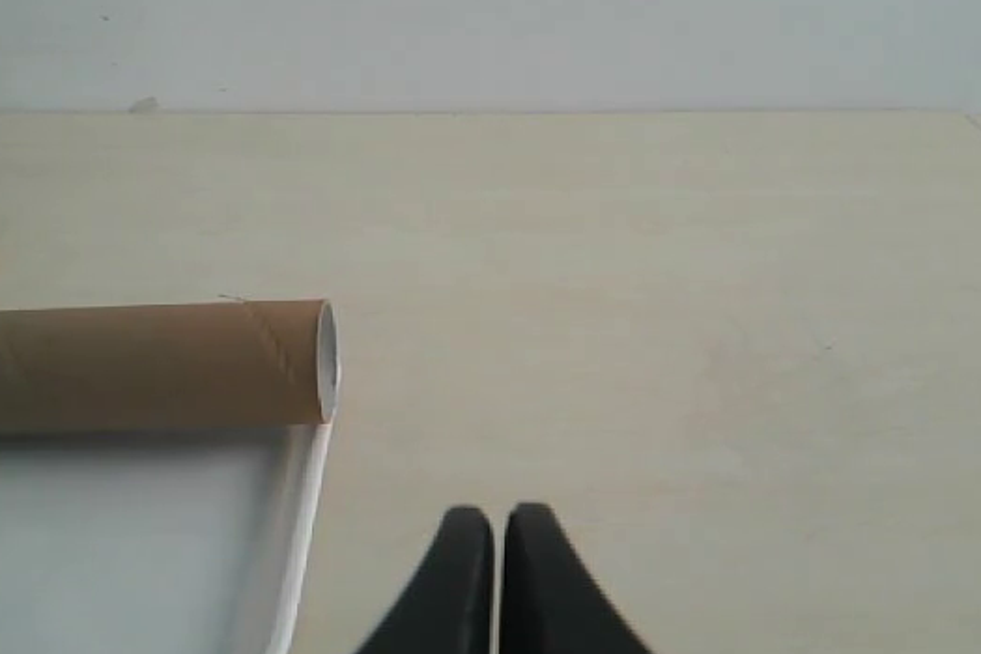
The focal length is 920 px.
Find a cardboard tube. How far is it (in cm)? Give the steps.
Pixel: (241, 363)
Edge pixels: (122, 307), (126, 428)
Apparent span = √((126 − 122)² + (428 − 307)²) = 121 px
Actual span ≈ 4.7 cm
Depth = focal length × actual span / apparent span = 920 × 4.7 / 121 = 35.7 cm
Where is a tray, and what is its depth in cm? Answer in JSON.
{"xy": [109, 580], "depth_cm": 32.9}
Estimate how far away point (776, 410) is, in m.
0.407
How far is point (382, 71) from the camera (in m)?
0.641
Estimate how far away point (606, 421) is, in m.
0.399
